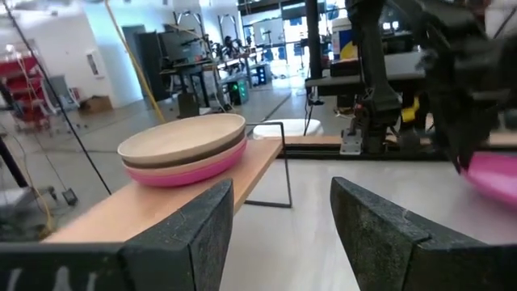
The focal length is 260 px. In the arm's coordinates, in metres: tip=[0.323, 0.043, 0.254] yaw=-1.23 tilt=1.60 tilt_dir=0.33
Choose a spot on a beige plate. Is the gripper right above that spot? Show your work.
Beige plate: pixel (178, 140)
Going straight down, the gripper lands: below the picture
Error right in the picture: about -0.158 m
Error up in the picture: about 0.331 m
Picture right, in the arm's axes = (cos(yaw), sin(yaw)) = (cos(-1.23), sin(-1.23)) = (0.334, -0.942)
Picture up, in the arm's axes = (-sin(yaw), cos(yaw)) = (0.942, 0.334)
Move = error right * picture right + error up * picture up = -0.158 * (0.334, -0.942) + 0.331 * (0.942, 0.334) = (0.259, 0.259) m
Goal = tip + move = (0.323, 0.043) + (0.259, 0.259) = (0.582, 0.302) m
Length of the move = sqrt(0.259^2 + 0.259^2) = 0.366 m
Lined up (within 0.02 m)? 0.366 >= 0.02, so no
